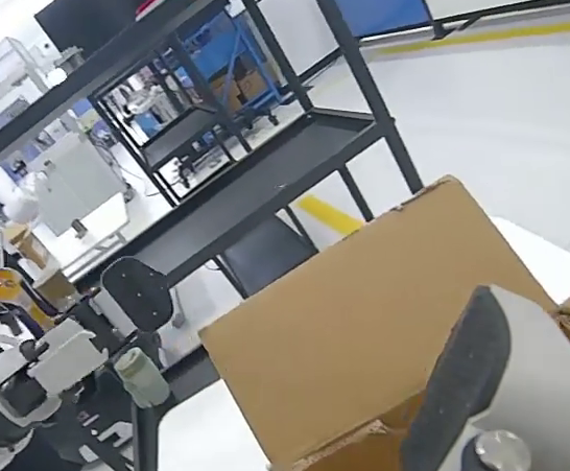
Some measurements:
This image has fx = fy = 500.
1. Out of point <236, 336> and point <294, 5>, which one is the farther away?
point <294, 5>
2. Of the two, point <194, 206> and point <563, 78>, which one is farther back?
point <563, 78>
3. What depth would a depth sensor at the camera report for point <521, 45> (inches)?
109.0 inches
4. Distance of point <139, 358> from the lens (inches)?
41.5 inches
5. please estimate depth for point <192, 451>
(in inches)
25.7 inches
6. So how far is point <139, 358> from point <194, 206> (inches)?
13.8 inches
